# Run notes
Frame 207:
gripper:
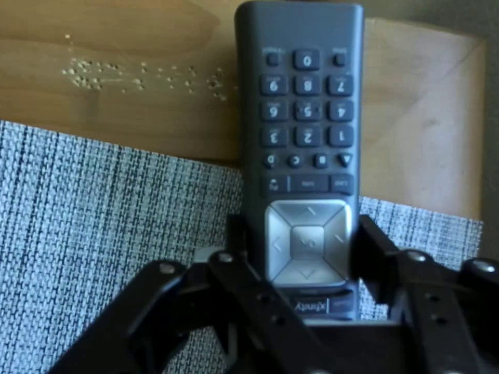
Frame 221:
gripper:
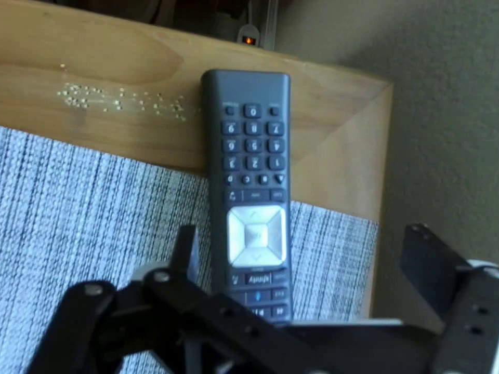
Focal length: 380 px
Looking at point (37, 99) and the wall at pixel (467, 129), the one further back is the wall at pixel (467, 129).
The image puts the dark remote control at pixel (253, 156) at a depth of 8.6 inches.
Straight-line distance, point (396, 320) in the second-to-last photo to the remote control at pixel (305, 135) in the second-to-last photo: 2.8 inches.
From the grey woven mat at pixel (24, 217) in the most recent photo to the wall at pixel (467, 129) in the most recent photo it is 12.9 inches.
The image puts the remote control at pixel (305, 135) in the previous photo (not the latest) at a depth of 5.9 inches.
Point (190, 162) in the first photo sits 6.9 inches from the camera.
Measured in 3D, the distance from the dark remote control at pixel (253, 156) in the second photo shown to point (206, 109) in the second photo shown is 1.5 inches.
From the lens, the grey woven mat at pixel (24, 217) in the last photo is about 8.2 inches away.
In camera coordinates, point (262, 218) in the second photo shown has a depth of 8.7 inches.
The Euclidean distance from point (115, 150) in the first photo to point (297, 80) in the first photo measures 3.4 inches.
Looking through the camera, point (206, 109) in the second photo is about 8.5 inches away.
